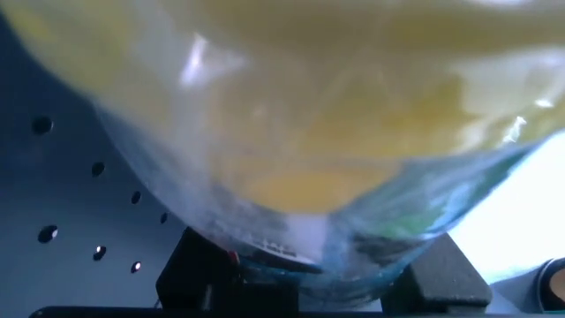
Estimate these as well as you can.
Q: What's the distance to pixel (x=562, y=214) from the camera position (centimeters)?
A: 23.4 centimeters.
